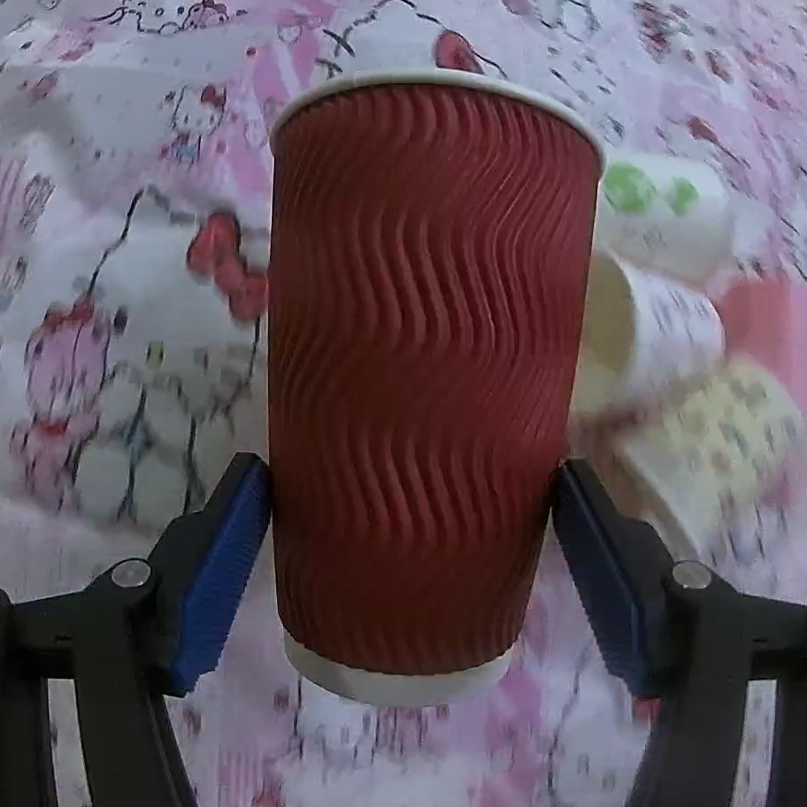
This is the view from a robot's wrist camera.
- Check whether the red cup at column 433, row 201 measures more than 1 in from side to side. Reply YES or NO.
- YES
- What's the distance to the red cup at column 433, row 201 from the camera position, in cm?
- approximately 9.4 cm
